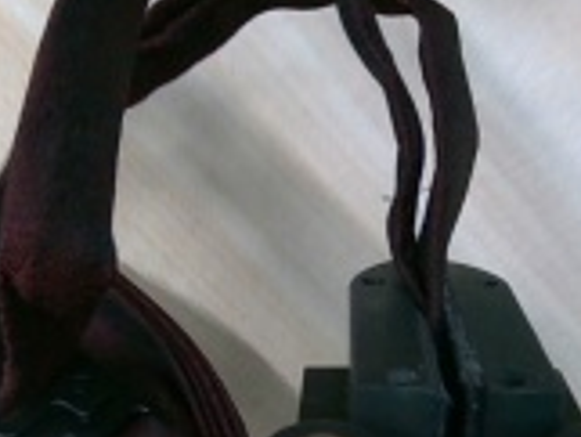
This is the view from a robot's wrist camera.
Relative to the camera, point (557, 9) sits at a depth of 15.9 cm.
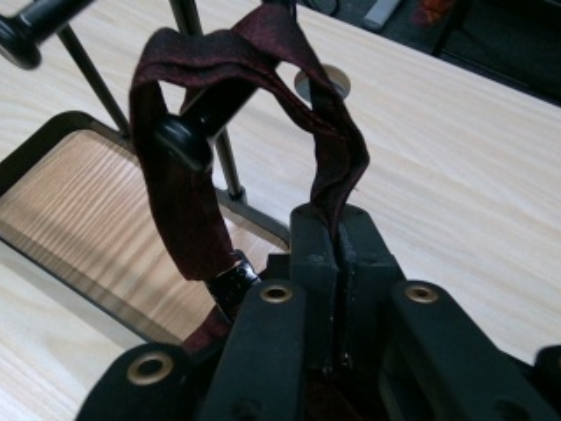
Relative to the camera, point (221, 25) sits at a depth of 36.4 cm.
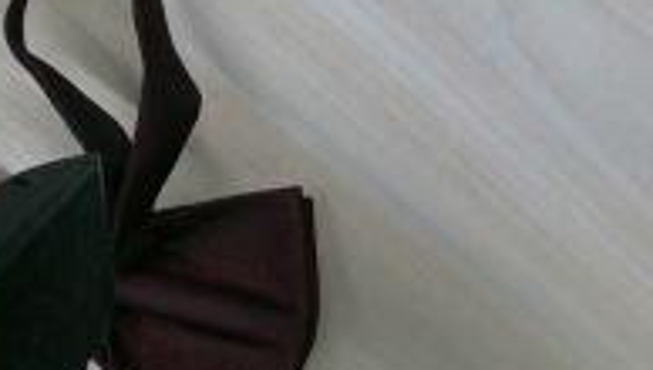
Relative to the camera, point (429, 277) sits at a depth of 17.9 cm.
